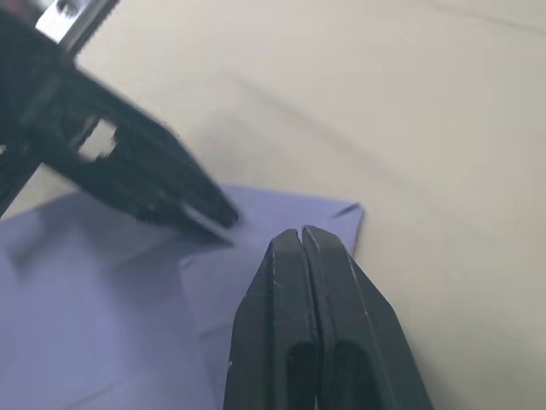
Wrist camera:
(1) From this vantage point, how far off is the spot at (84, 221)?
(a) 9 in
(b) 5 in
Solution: b
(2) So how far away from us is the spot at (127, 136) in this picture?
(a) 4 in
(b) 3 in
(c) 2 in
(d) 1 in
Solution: a
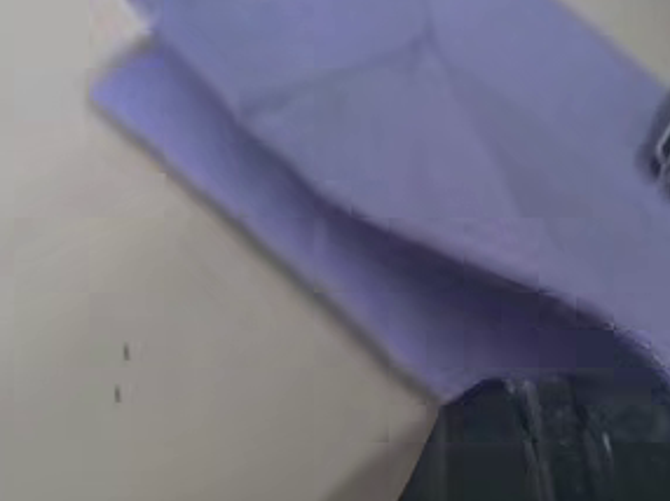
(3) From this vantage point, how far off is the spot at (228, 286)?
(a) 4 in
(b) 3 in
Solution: a
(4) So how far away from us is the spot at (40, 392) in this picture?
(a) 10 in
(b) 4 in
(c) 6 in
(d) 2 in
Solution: b
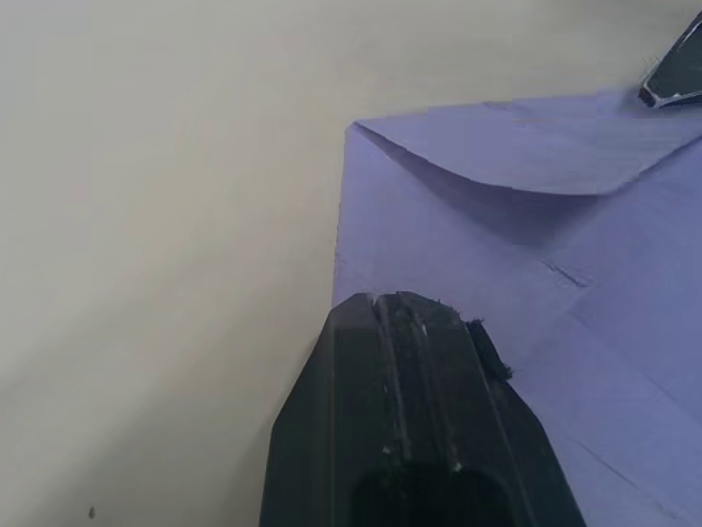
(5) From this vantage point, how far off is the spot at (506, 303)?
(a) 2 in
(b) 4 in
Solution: b
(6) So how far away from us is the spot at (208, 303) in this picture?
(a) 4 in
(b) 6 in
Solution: a
